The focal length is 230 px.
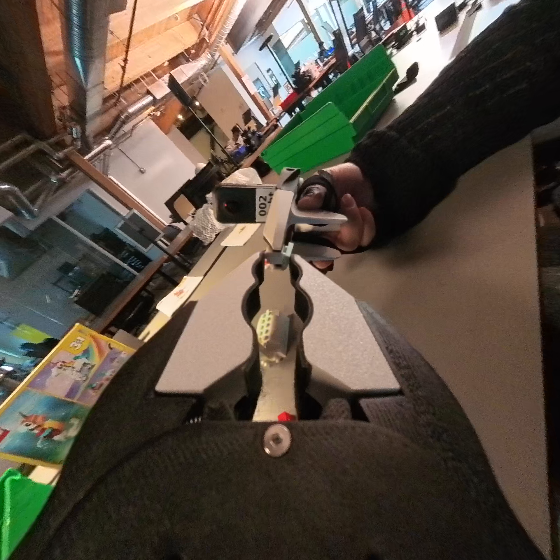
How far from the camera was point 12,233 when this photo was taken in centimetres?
433.8

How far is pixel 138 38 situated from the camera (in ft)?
14.525

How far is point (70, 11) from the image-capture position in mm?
2229

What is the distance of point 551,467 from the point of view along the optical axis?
109 millimetres

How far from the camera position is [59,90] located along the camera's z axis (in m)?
3.658

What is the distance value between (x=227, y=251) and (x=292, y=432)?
59.8cm

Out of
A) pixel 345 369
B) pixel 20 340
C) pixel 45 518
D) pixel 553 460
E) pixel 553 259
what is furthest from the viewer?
pixel 20 340

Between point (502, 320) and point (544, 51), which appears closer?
point (502, 320)

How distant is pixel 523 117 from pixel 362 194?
0.149 metres

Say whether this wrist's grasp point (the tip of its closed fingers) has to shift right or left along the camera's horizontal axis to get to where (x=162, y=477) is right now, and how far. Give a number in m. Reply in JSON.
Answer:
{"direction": "left", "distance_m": 0.022}

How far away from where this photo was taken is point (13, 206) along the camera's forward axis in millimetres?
3904

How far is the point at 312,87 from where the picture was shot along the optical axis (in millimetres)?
3685

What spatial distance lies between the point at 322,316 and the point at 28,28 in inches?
160.11

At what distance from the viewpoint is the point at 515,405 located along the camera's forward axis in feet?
0.375

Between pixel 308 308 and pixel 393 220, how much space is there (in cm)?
19.2

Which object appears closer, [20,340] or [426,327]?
[426,327]

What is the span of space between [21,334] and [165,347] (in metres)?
6.493

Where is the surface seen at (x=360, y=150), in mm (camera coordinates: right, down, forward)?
(85, -137, 248)

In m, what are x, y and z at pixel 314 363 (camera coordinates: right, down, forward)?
(0.010, 0.025, 0.071)

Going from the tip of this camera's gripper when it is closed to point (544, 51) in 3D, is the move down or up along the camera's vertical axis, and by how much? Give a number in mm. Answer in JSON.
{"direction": "up", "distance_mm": 173}

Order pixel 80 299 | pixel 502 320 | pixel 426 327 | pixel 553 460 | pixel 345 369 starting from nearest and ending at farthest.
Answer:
pixel 345 369 < pixel 553 460 < pixel 502 320 < pixel 426 327 < pixel 80 299

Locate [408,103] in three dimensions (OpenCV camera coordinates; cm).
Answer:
(25.1, -34.4, 45.9)

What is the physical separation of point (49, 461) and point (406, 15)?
6191 millimetres

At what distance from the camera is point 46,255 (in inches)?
184.61

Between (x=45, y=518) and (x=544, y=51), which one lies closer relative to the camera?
(x=45, y=518)

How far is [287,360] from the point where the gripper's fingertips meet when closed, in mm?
124

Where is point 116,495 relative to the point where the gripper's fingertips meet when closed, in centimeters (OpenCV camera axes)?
(-3.0, 5.4, -11.0)
